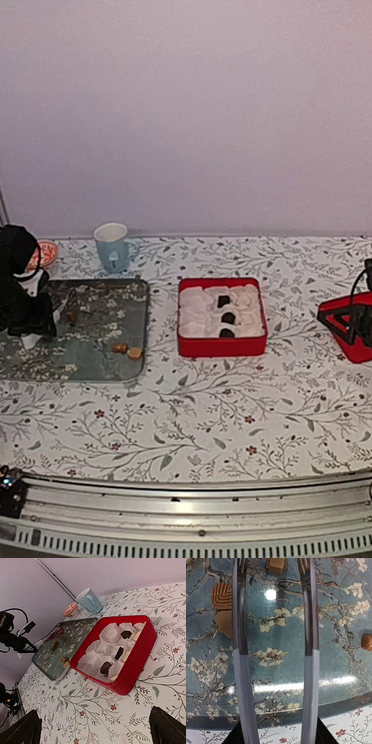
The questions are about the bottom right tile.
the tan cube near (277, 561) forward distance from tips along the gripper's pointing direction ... 0.08 m
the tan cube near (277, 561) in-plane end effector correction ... 0.00 m left / 0.10 m up
